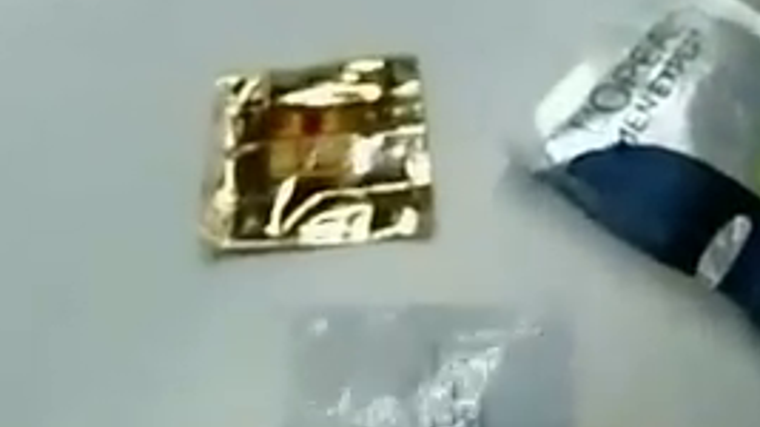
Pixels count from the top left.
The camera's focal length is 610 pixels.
| grip width for the gold foil sachet (inches) | 2.5 |
| the white desk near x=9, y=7 → the gold foil sachet near x=323, y=152 length (inches) | 7.1 |
| the white desk distance from lens (inches) | 8.7 |
